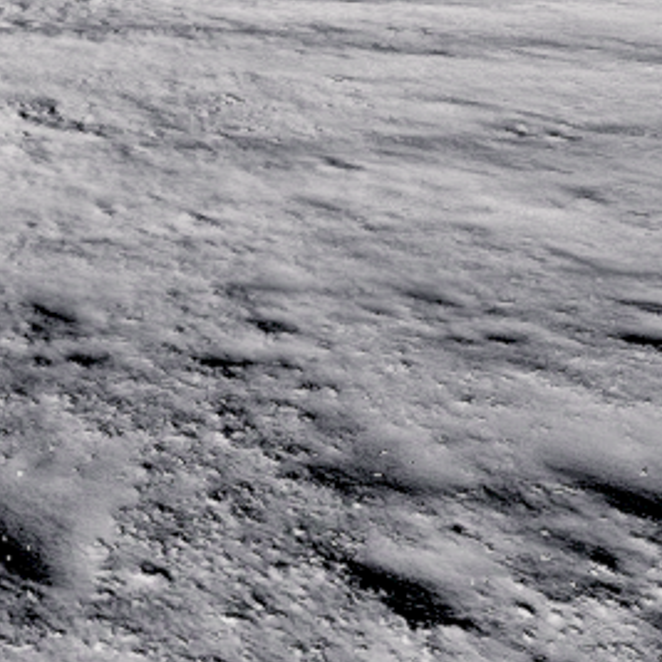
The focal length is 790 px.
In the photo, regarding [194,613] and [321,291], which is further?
[321,291]

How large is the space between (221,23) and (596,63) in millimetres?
15561

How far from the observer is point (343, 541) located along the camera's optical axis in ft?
16.9

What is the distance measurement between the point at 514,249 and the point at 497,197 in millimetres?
2710

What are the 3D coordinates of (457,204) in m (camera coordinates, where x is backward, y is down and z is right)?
(-13.31, -2.09, 1.92)

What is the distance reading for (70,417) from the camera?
6279 millimetres

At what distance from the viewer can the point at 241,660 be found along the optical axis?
416 cm

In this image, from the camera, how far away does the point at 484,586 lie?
16.1ft

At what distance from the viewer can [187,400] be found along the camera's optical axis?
22.0ft

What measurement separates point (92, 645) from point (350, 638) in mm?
1335

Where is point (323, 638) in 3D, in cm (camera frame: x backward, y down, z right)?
(-437, 157, -8)

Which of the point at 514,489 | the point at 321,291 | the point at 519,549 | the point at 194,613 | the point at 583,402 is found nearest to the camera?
the point at 194,613

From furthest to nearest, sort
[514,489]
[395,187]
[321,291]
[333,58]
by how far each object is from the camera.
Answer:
1. [333,58]
2. [395,187]
3. [321,291]
4. [514,489]

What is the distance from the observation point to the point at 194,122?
60.5 feet

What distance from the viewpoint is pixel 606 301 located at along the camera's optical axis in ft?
31.4

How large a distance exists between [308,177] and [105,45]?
16.7 meters

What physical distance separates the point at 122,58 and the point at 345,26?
13073 millimetres

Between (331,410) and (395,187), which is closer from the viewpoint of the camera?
(331,410)

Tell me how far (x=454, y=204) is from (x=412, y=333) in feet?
17.8

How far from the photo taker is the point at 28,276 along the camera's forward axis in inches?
373

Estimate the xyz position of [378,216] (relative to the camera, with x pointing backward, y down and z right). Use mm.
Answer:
(-12592, -1810, 647)

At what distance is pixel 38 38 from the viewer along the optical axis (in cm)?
2844

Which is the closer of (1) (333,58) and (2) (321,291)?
(2) (321,291)
